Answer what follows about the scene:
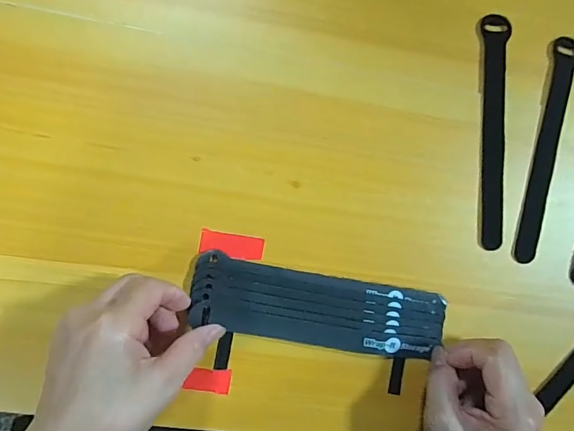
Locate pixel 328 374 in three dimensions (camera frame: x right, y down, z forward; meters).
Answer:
(0.033, 0.127, 0.336)

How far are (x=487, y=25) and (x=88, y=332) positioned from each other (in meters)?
0.382

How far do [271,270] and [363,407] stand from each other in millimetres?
130

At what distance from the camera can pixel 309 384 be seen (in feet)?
1.103

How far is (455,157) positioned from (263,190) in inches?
6.35

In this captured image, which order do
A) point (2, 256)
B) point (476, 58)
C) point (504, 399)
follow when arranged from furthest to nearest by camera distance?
point (476, 58) > point (2, 256) > point (504, 399)

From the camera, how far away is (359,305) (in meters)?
0.332

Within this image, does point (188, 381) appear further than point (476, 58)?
No

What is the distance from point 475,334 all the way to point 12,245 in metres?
0.363

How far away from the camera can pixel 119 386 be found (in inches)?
9.60

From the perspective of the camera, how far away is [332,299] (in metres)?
0.333

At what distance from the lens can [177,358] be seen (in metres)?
0.274

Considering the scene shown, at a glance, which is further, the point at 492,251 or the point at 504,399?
the point at 492,251

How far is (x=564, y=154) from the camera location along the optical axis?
354 mm

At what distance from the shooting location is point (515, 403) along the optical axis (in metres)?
0.265

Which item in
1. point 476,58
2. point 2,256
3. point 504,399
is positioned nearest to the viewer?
point 504,399

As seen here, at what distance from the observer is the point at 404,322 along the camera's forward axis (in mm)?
333

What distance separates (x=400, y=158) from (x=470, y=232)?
8.5cm

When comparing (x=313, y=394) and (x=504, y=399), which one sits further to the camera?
(x=313, y=394)

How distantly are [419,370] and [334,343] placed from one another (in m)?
0.074

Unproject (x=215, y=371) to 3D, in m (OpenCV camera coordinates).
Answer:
(-0.055, 0.119, 0.325)

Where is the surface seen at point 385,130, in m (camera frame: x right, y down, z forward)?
(0.083, -0.070, 0.356)

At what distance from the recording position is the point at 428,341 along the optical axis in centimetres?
33.4
